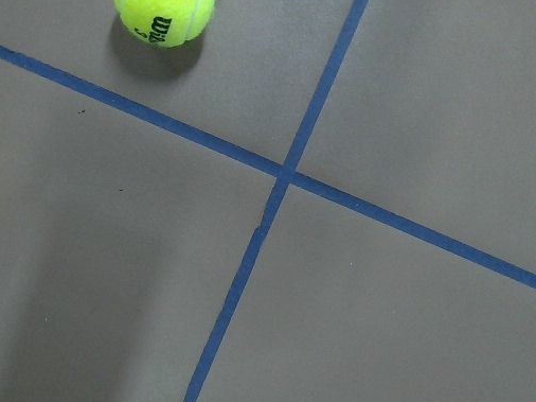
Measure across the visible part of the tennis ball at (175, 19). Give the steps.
True size: about 5.9 cm
Opposite edges: (121, 19), (210, 19)
Size in the image = 210 - 121 = 89 px
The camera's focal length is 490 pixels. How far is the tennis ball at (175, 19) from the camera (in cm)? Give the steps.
Depth = focal length * true size / size in the image = 490 * 5.9 / 89 = 32.5 cm
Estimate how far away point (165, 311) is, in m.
0.37
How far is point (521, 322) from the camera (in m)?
0.38
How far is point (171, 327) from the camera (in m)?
0.37
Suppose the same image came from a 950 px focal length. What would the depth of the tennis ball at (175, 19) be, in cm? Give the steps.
Depth = focal length * true size / size in the image = 950 * 5.9 / 89 = 63.0 cm
